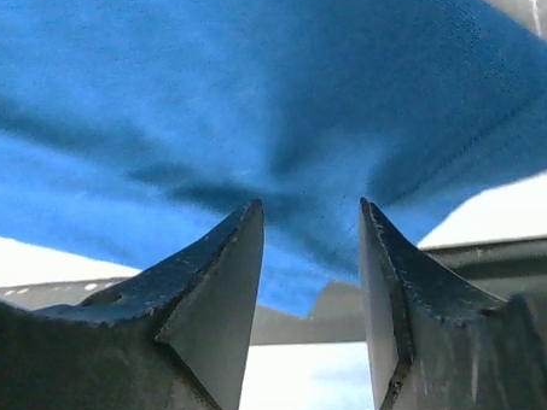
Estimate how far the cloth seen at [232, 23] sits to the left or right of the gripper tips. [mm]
left: 16
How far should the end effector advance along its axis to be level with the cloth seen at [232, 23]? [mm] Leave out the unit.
11
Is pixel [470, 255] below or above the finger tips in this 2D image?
below
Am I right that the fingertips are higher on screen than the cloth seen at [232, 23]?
no
